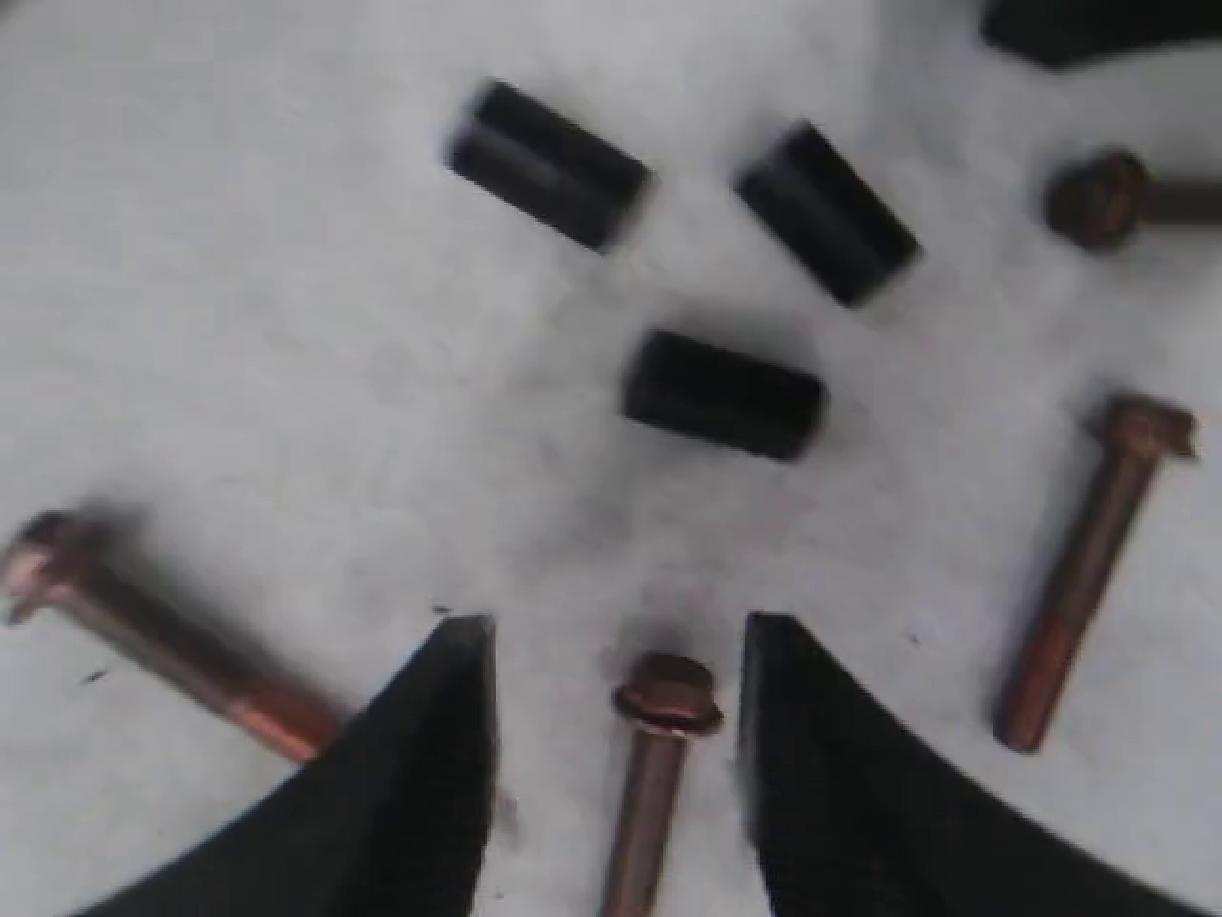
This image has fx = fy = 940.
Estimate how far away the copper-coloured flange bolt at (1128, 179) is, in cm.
19.0
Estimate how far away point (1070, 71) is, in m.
0.193
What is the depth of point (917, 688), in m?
0.191
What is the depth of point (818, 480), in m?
0.188
